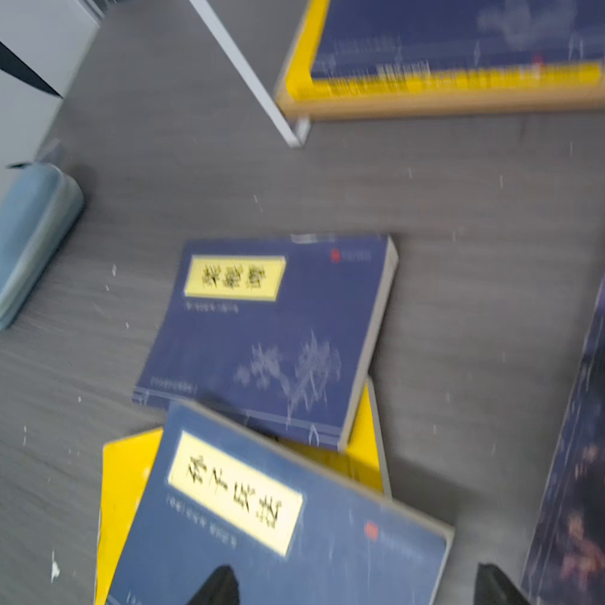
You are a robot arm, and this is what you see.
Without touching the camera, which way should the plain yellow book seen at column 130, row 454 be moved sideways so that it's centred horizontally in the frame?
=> Right
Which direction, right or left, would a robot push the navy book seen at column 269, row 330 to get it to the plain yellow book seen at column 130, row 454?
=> Left
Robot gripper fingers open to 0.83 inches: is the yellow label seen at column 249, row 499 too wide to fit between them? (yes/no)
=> Yes
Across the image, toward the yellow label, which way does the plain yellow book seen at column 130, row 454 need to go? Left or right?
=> Right
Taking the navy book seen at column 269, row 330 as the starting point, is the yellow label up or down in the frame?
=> Down
